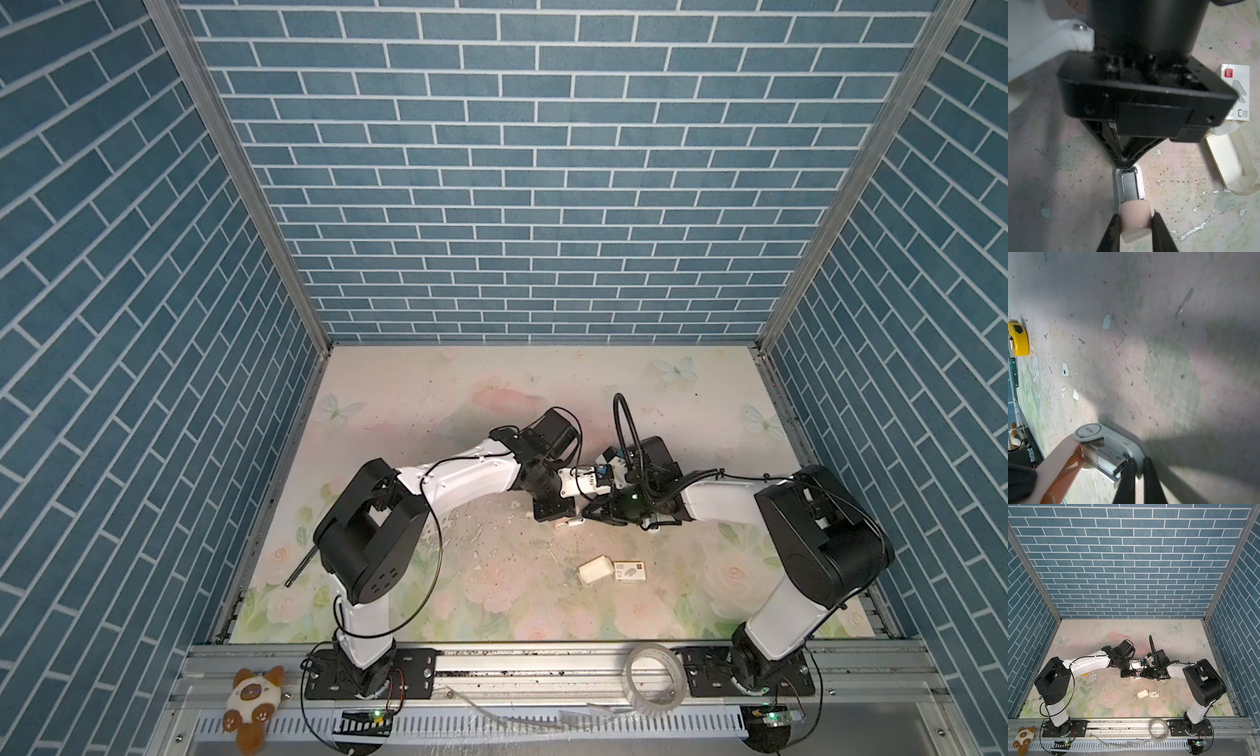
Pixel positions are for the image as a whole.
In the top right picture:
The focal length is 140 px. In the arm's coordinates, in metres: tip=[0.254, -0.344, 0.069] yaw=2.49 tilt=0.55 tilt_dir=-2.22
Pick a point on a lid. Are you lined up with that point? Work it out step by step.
Lid: at (1135, 224)
Where the gripper would land: (1134, 218)
Error right in the image ≈ 0.001 m
Error up in the image ≈ 0.001 m
Image right, in the arm's axes = (cos(yaw), sin(yaw)) = (cos(2.49), sin(2.49)) = (-0.795, 0.606)
Image up, in the arm's axes = (-sin(yaw), cos(yaw)) = (-0.606, -0.795)
Move = error right × image right + error up × image up = 0.001 × (-0.795, 0.606) + 0.001 × (-0.606, -0.795) = (-0.001, 0.000) m
Target = tip + move = (0.254, -0.344) + (-0.001, 0.000) = (0.253, -0.344) m
Length of the move = √((-0.001)² + 0.000²) = 0.001 m
Lined up (within 0.02 m)? 0.001 < 0.02, so yes
